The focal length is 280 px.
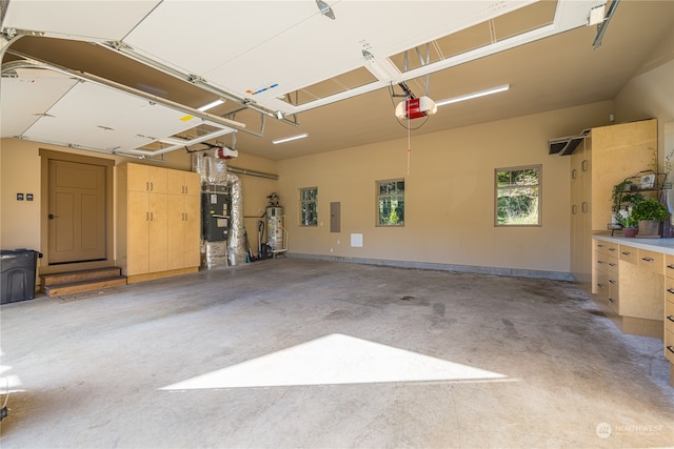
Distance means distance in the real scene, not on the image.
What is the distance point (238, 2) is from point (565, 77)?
505cm

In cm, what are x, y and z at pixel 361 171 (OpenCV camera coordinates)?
(74, -158, 838)

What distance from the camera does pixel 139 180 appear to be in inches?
228

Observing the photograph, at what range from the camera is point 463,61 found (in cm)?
242

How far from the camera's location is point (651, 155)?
11.9 feet

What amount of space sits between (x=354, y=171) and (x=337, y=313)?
559 centimetres

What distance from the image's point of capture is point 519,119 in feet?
20.1

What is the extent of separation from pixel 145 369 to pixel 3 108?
140 inches

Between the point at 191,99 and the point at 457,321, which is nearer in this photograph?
the point at 457,321

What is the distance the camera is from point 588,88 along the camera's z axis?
189 inches

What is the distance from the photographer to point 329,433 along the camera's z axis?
157 cm

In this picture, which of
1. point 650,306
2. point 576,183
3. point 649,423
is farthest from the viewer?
point 576,183

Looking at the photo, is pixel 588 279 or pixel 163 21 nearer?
pixel 163 21

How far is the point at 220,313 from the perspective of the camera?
12.1 feet

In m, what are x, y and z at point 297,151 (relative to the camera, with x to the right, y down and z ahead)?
(-1.26, -2.33, 8.92)

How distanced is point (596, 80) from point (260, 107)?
5.35 metres

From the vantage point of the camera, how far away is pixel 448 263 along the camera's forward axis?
23.0 ft

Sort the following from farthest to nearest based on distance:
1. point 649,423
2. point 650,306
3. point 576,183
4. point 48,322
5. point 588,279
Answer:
point 576,183, point 588,279, point 48,322, point 650,306, point 649,423

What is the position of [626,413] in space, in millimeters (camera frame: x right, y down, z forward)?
(1789, 1173, 1725)

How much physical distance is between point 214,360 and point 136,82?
4.17 meters

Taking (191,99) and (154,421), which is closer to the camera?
(154,421)

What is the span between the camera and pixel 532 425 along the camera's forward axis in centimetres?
164

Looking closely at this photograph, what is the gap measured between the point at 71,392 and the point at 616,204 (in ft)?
20.0
